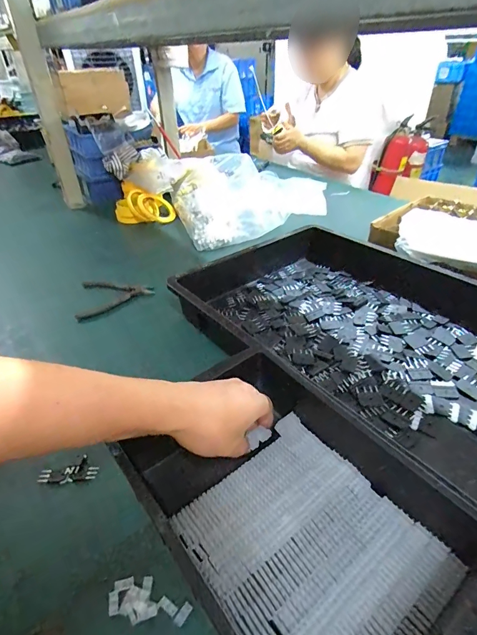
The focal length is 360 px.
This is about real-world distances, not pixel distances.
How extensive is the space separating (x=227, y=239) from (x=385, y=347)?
18.27 inches

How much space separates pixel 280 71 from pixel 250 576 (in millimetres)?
1878

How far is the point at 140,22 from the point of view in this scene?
0.517 meters

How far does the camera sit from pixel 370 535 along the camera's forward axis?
0.319 meters

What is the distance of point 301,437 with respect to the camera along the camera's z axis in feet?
1.305

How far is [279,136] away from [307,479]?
1.329 metres

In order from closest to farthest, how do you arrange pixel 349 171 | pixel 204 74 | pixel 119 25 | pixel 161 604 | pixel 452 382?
1. pixel 161 604
2. pixel 452 382
3. pixel 119 25
4. pixel 349 171
5. pixel 204 74

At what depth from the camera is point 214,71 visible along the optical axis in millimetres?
2023

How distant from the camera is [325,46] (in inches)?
53.94

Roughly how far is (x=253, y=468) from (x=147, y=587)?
135 mm

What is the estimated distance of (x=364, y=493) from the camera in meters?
0.347

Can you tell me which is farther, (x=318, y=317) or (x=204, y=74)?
(x=204, y=74)

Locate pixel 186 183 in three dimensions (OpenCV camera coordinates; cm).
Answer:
(-15.0, -38.8, 105.2)

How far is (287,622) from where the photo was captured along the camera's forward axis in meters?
0.274

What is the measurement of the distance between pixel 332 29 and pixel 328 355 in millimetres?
1363

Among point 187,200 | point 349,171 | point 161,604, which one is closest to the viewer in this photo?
point 161,604

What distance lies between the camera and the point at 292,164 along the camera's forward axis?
5.124 feet

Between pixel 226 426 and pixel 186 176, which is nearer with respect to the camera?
pixel 226 426

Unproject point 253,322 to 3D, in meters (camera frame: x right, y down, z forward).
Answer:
(0.024, 0.009, 0.594)

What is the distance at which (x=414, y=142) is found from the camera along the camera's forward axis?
6.017ft

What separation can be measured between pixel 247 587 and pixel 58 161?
1.282m

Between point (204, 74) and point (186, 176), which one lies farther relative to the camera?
point (204, 74)

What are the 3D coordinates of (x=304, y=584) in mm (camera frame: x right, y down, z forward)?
(54, 215, 293)
